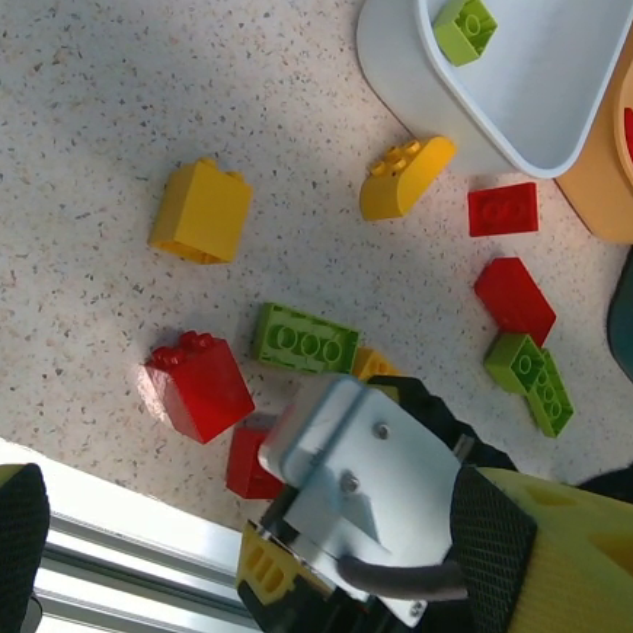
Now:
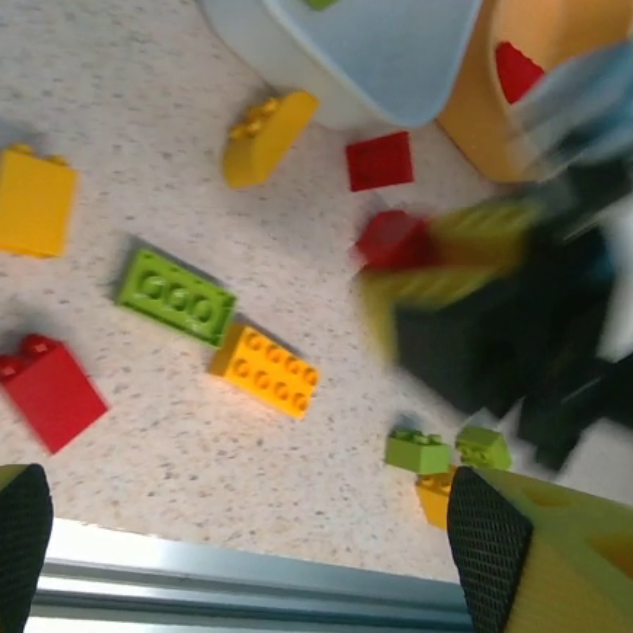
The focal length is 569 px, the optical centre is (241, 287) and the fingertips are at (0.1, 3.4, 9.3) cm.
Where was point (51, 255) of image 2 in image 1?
[219, 260]
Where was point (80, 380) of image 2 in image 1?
[235, 378]
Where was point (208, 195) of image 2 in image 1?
[346, 225]
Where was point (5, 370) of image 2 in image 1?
[171, 359]
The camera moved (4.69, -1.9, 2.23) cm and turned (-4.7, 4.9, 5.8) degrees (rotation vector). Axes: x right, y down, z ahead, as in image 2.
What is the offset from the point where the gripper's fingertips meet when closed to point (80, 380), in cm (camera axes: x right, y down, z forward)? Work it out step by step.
In image 1: (235, 378)
Lens distortion: small
Without the rotation = (235, 378) rotated by (4.7, -4.9, -5.8) degrees = (193, 334)
Parallax in x = 193 - 80 = 113 px
Pixels from centre = 193 - 241 = -48 px
Depth = (focal length · move right - pixels from centre · move ahead) / parallax = (569 · 4.69 - (-48) · 2.23) / 113 = (2668.61 - (-107.04)) / 113 = 2775.65 / 113 = 24.6 cm
Right of the camera = (x - centre x) · depth / focal length = (80 - 241) · 24.6 / 569 = -7.0 cm
Down from the camera = (y - centre y) · depth / focal length = (380 - 287) · 24.6 / 569 = 4.0 cm
From the fingertips = (right, down, depth) - fingertips = (-7.0, 4.0, 24.6) - (0.1, 3.4, 9.3) = (-7.1, 0.6, 15.3) cm
Would the fingertips close on that exact spot? no
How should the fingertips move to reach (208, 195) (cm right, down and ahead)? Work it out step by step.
In image 1: (346, 225)
Lens distortion: small
Without the rotation = (346, 225) rotated by (4.7, -4.9, -5.8) degrees = (288, 170)
Parallax in x = 288 - 208 = 80 px
Pixels from centre = 288 - 241 = 47 px
Depth = (focal length · move right - pixels from centre · move ahead) / parallax = (569 · 4.69 - 47 · 2.23) / 80 = (2668.61 - 104.81) / 80 = 2563.8 / 80 = 32.0 cm
Right of the camera = (x - centre x) · depth / focal length = (208 - 241) · 32.0 / 569 = -1.9 cm
Down from the camera = (y - centre y) · depth / focal length = (195 - 287) · 32.0 / 569 = -5.2 cm
From the fingertips = (right, down, depth) - fingertips = (-1.9, -5.2, 32.0) - (0.1, 3.4, 9.3) = (-2.0, -8.6, 22.7) cm
Would the fingertips close on that exact spot? no
